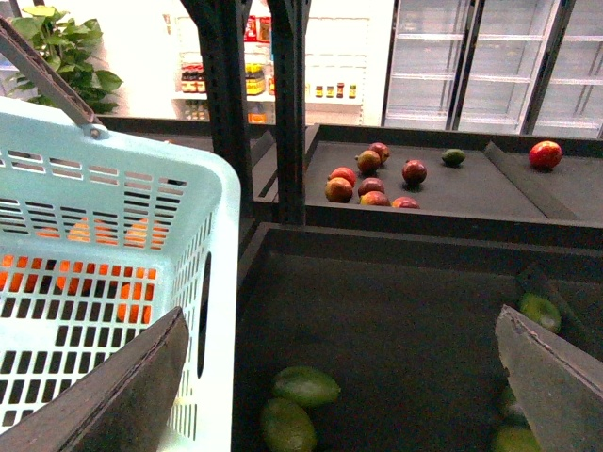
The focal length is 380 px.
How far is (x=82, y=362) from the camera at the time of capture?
0.38 meters

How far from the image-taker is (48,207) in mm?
390

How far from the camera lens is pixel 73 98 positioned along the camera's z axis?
26.9 cm

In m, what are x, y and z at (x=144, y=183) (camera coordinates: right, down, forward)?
(-0.138, -0.042, 0.328)

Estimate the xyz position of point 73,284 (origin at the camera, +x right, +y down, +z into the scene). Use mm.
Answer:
(-260, 62, 422)

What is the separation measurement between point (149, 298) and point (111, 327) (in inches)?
1.92

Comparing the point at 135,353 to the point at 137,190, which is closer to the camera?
the point at 135,353

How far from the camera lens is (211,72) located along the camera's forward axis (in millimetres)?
673

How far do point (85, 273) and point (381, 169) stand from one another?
1.10 meters

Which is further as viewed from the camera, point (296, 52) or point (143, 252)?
point (296, 52)

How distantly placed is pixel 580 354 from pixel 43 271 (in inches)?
18.15

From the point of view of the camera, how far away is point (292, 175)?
80.7 cm

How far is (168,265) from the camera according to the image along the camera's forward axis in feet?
1.42

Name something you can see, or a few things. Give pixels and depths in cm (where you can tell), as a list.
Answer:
- black upright post [287,104]
- basket [216,245]
- dark bin [396,311]
- avocado [305,385]: 51.8 cm

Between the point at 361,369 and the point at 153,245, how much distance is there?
0.39 metres

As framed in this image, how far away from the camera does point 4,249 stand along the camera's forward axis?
387 mm

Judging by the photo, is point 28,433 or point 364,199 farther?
point 364,199

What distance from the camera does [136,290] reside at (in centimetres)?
43.1
